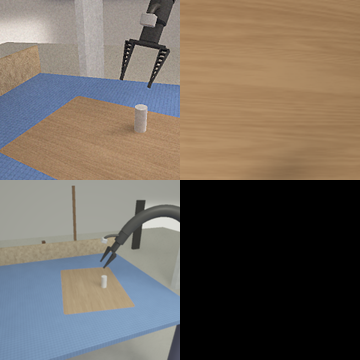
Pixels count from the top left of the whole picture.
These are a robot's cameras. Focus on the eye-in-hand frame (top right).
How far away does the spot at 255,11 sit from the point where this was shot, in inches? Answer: Its depth is about 12.6 inches.
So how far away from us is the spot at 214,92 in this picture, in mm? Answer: It's about 287 millimeters away.
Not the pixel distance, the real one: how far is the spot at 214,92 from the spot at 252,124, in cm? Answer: Estimated: 4.2 centimeters.
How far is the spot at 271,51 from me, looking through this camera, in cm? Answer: Approximately 30.8 centimeters.
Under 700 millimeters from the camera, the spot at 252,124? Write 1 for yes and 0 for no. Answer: 1
